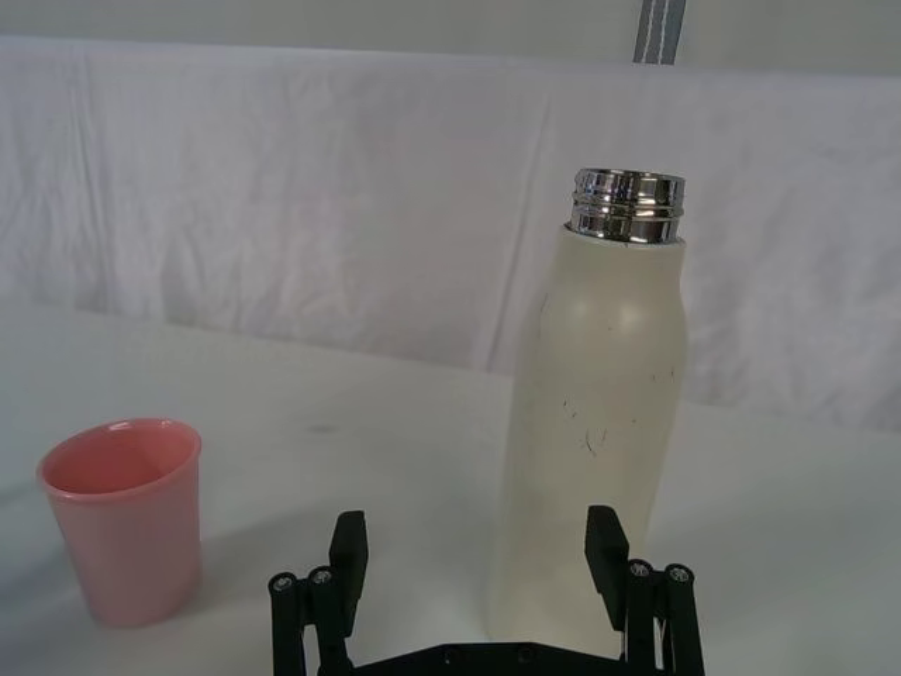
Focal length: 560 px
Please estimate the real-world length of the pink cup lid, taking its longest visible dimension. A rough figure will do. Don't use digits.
Four inches
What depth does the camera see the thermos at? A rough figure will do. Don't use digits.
Eight inches
